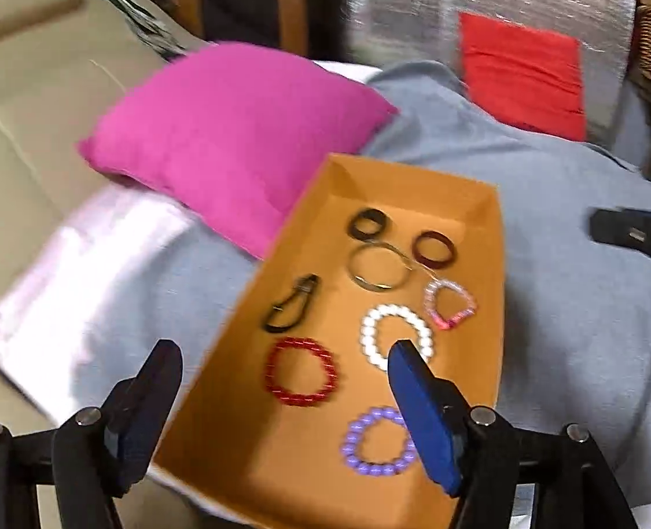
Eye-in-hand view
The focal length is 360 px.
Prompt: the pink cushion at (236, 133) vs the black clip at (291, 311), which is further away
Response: The pink cushion

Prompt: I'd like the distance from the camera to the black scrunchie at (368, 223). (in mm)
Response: 403 millimeters

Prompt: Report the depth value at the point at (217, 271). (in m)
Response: 0.362 meters

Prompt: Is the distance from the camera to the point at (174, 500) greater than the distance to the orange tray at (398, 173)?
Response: No

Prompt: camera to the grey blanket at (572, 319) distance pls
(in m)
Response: 0.315 meters

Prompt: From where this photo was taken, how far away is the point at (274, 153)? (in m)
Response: 0.378 meters

